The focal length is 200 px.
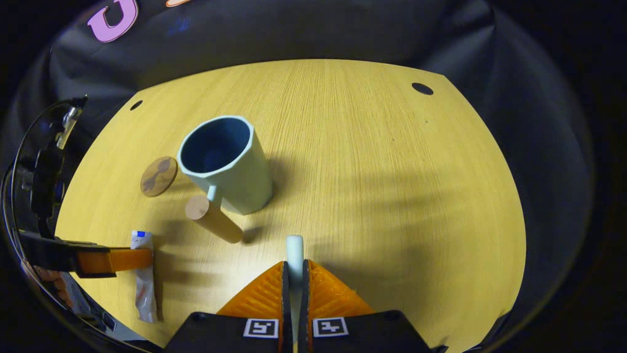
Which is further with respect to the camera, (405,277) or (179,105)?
(179,105)

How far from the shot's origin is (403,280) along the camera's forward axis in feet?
0.58

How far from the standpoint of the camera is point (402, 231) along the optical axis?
0.21 m

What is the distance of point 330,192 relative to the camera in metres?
0.24

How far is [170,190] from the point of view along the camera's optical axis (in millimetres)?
249

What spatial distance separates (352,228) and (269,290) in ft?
0.48

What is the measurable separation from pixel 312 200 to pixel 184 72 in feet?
2.11

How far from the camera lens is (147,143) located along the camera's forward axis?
1.012 ft

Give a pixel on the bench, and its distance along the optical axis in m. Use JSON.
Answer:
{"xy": [394, 170], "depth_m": 0.258}

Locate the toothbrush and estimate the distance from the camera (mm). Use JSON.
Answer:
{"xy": [293, 250], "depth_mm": 131}

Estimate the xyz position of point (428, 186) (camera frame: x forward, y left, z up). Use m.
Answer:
(0.243, -0.160, -0.015)

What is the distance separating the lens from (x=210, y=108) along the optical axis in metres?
0.35

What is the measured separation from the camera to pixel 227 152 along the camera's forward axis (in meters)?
0.22

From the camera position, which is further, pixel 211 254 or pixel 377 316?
pixel 211 254

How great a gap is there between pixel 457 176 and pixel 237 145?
31.5cm

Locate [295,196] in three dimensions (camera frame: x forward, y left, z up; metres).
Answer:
(0.242, 0.022, -0.027)

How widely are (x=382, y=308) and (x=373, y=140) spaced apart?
25.7cm

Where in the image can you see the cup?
(226, 163)

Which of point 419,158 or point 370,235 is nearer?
point 370,235

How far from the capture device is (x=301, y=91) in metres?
0.37
